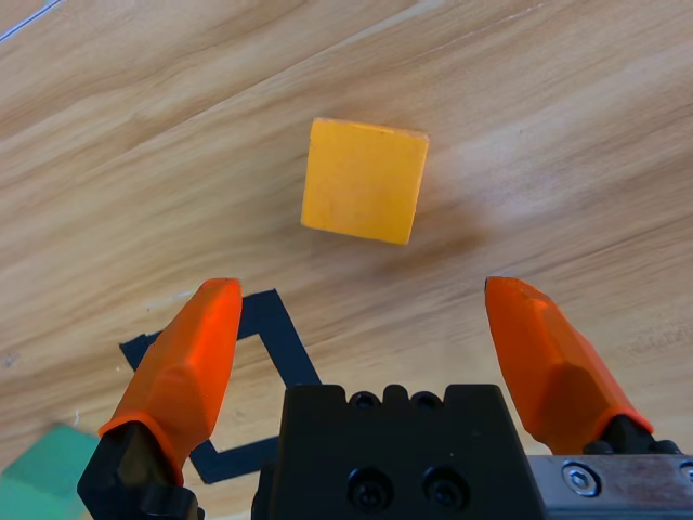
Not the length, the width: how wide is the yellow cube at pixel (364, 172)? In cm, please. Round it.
4 cm.
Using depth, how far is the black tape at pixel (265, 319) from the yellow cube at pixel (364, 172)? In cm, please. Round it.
10 cm.
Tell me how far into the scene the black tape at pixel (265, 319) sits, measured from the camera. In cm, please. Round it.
22 cm.
